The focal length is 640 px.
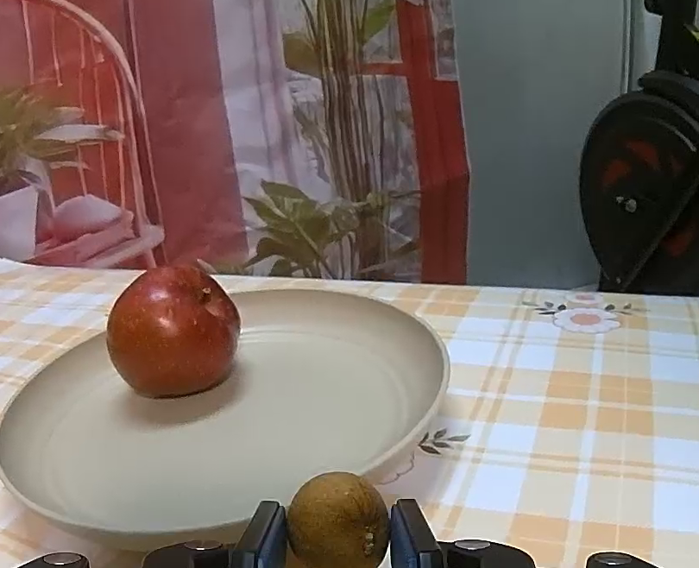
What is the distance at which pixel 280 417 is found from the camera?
275mm

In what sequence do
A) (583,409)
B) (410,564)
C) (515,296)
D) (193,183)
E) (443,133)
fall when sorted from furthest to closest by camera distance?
(443,133) > (193,183) > (515,296) > (583,409) > (410,564)

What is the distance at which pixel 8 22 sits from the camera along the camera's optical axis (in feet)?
2.048

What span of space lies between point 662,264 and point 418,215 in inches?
22.47

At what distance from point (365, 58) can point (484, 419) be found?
0.738 meters

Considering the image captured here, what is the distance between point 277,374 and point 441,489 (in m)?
0.112

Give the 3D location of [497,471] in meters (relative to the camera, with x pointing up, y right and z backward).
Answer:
(-0.069, 0.056, -0.230)

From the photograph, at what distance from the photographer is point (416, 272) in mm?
1033

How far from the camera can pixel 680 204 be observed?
1101 mm

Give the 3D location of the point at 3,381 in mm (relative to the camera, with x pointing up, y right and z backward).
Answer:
(-54, -210, -348)

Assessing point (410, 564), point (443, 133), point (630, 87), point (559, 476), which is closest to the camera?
point (410, 564)

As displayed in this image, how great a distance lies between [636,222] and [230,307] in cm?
115.3

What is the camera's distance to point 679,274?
1.174 metres

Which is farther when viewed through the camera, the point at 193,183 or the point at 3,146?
the point at 193,183

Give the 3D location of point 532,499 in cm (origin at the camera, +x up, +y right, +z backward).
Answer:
(-7.4, 6.5, -21.1)

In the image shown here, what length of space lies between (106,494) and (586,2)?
4.998 ft

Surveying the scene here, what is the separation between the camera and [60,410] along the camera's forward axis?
287mm

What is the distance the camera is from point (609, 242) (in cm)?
134.3

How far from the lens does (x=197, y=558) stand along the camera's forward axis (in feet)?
0.297

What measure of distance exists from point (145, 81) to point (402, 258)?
1.567 feet

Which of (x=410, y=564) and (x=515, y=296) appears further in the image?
(x=515, y=296)

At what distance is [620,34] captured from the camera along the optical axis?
141.7 centimetres

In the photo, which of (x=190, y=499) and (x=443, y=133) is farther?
(x=443, y=133)
